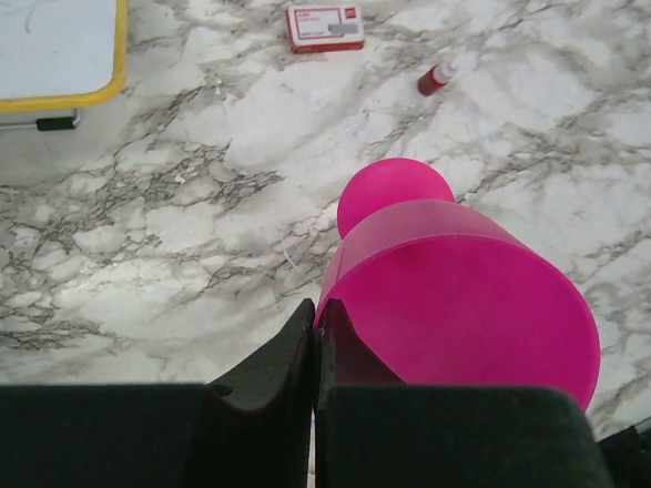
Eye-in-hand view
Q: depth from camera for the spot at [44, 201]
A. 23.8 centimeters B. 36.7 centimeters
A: B. 36.7 centimeters
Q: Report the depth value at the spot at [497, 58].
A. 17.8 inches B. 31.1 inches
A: A. 17.8 inches
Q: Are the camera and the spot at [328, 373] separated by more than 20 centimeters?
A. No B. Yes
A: A. No
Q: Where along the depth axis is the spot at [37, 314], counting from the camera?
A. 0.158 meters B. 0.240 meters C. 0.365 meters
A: C. 0.365 meters
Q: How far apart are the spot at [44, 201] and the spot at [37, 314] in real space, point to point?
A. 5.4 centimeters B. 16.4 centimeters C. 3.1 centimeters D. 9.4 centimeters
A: D. 9.4 centimeters
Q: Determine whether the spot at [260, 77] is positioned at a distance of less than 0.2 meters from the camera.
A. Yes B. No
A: B. No
